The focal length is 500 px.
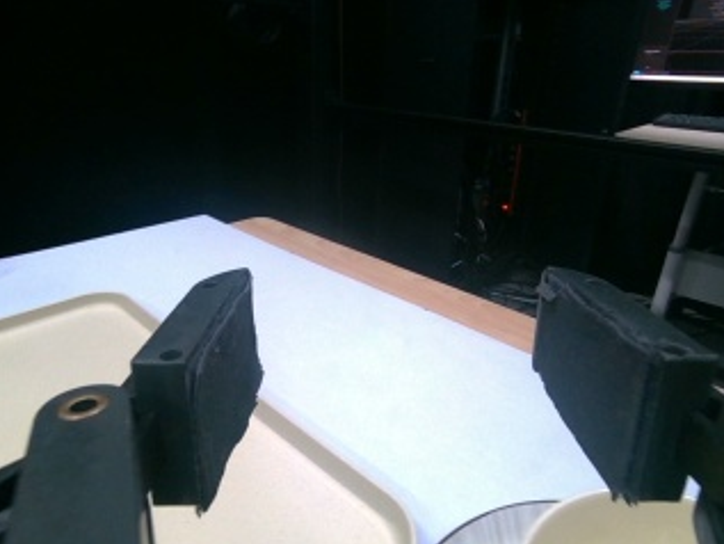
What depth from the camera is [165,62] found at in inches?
45.22

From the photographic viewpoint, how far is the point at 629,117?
146.1 centimetres

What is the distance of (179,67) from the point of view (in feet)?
3.868

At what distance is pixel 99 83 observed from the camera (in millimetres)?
1039

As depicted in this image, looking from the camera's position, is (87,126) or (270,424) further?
(87,126)

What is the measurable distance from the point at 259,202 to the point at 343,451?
124.6 centimetres

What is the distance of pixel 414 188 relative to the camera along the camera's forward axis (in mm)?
1662

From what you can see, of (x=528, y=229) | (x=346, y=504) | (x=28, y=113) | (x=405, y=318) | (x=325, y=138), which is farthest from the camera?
(x=528, y=229)

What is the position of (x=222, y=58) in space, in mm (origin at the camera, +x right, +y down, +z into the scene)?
(-359, -551, 1266)

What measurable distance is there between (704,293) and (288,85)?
133.2 centimetres

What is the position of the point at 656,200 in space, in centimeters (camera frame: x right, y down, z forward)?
(97.9, -23.9, 166.2)

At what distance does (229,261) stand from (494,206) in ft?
5.474

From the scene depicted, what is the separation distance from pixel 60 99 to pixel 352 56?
86.3 cm

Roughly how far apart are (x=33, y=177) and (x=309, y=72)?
802 mm

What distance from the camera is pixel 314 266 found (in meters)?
0.560

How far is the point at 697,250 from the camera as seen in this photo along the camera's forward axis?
1472 millimetres

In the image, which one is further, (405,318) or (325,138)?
(325,138)

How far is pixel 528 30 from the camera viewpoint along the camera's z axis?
6.165 ft

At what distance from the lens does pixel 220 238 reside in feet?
2.049

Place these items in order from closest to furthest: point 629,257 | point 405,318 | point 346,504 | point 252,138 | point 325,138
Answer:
point 346,504 → point 405,318 → point 252,138 → point 325,138 → point 629,257

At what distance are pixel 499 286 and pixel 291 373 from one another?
6.022 feet

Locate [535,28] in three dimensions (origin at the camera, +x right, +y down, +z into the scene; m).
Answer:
(0.652, -0.914, 1.870)
